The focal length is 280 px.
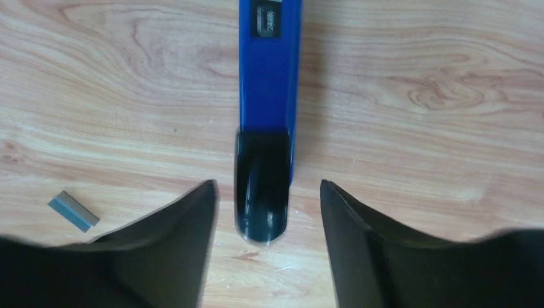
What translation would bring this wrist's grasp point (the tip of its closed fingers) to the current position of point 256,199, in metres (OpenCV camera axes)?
(0.000, 0.005, -0.015)

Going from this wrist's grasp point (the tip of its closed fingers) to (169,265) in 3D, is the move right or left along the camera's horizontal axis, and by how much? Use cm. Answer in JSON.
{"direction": "left", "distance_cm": 2.4}

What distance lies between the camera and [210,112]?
17.8cm

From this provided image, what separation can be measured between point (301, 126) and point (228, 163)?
0.06 metres

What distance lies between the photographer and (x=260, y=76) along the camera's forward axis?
123 millimetres

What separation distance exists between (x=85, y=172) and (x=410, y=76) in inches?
9.16

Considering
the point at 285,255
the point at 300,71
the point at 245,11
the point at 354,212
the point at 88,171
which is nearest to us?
the point at 354,212

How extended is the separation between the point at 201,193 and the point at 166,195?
104 millimetres

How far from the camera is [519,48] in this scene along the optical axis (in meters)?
0.15

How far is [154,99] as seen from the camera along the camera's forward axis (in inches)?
6.92

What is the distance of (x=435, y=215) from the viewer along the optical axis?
208 mm

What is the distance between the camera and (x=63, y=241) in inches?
9.29

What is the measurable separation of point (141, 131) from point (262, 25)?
116 millimetres

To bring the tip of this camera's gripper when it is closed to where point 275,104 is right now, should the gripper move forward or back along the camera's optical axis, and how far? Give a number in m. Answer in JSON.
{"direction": "back", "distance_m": 0.024}

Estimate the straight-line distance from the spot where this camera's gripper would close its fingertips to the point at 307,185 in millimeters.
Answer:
62

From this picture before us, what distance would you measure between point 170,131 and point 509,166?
233mm

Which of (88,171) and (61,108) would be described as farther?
(88,171)

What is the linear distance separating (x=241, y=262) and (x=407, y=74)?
19.3 cm

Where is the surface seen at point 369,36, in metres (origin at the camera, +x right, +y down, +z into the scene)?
(0.056, -0.065, 0.154)

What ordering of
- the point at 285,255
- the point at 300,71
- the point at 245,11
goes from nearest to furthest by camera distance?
1. the point at 245,11
2. the point at 300,71
3. the point at 285,255

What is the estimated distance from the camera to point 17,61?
16.8 centimetres

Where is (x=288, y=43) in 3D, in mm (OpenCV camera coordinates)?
(8, -46, 117)

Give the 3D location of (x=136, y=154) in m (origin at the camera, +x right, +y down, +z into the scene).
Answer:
(-0.094, 0.001, 0.194)

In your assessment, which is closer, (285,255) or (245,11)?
(245,11)

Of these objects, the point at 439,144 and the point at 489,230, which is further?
the point at 489,230

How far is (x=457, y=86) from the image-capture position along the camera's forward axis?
6.49 inches

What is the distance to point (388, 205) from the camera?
206mm
